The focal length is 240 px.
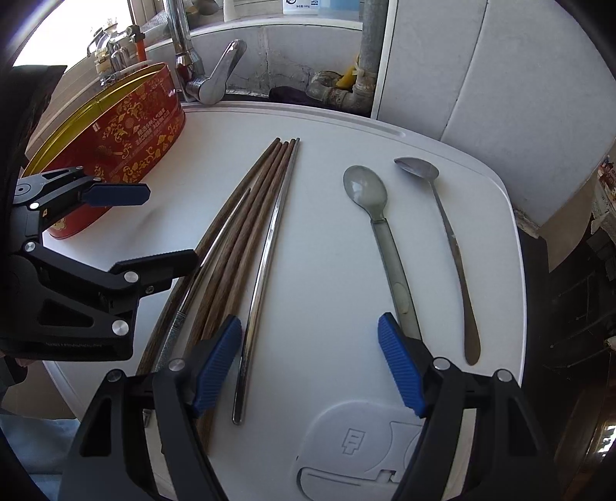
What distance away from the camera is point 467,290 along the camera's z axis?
0.410ft

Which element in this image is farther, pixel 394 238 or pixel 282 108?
pixel 282 108

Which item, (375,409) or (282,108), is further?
(282,108)

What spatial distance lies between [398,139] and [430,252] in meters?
0.136

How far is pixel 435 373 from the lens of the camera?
65 millimetres

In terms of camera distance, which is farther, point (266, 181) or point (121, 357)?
point (266, 181)

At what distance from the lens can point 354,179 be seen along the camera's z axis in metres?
0.176

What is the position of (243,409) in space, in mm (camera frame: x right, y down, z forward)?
(-36, 80, 101)

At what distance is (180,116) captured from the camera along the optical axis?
0.730 feet

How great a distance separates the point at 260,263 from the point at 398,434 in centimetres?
12.9

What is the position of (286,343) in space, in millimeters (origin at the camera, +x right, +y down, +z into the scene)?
(-13, 46, 120)

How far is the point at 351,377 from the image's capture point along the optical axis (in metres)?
0.111

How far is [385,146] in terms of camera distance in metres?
0.204

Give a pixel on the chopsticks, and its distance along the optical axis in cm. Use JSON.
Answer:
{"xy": [246, 239], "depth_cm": 15.0}

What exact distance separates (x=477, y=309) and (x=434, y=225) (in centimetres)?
7.0

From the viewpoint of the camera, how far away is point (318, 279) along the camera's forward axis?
0.137 metres

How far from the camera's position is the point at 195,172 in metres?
0.185

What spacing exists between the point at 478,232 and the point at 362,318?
0.406 feet

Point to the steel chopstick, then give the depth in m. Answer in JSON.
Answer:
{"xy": [266, 264], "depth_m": 0.141}
